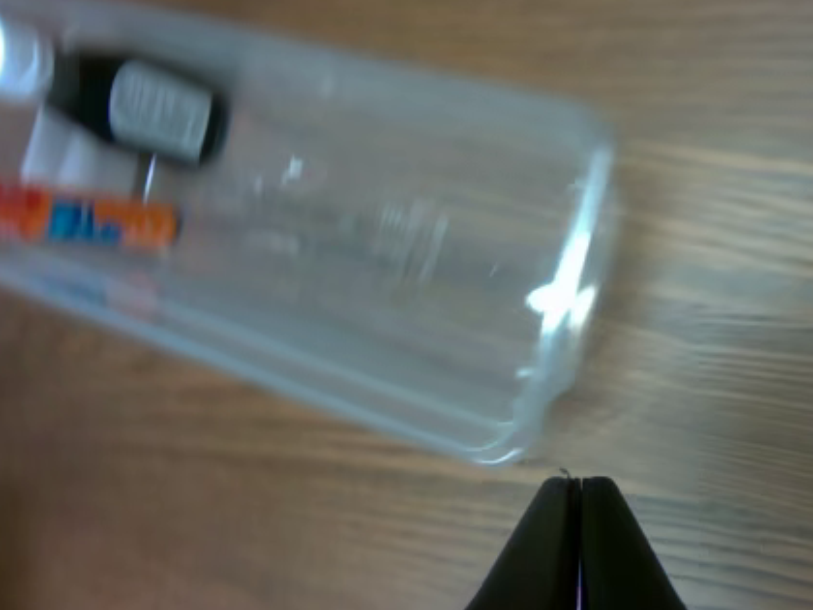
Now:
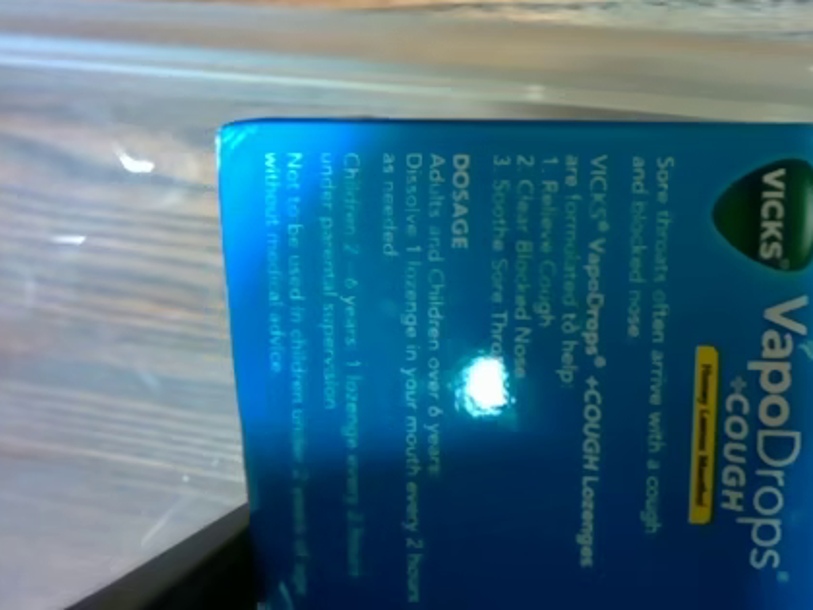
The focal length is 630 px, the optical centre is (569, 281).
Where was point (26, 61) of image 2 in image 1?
[278, 75]
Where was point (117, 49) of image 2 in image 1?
[319, 71]
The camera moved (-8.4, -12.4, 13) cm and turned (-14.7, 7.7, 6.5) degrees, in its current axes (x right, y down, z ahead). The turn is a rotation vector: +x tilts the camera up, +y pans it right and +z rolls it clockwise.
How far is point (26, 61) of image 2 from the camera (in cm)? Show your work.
Same point in image 1: (278, 75)
Lens distortion: small
Corrected for the turn = (278, 75) rotated by (14.7, -7.7, -6.5) degrees = (83, -103)
Disparity in y = -103 - 61 = -164 px
Pixels from centre = -103 - 281 = -384 px
Depth = (focal length * move down - pixels from centre * move ahead) / disparity = (630 * (-12.4) - (-384) * 13) / (-164) = (-7812 - (-4992)) / (-164) = -2820 / (-164) = 17.2 cm
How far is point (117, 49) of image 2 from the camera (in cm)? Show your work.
Same point in image 1: (319, 71)
Lens distortion: small
Corrected for the turn = (319, 71) rotated by (14.7, -7.7, -6.5) degrees = (135, -112)
Disparity in y = -112 - 49 = -161 px
Pixels from centre = -112 - 281 = -393 px
Depth = (focal length * move down - pixels from centre * move ahead) / disparity = (630 * (-12.4) - (-393) * 13) / (-161) = (-7812 - (-5109)) / (-161) = -2703 / (-161) = 16.8 cm
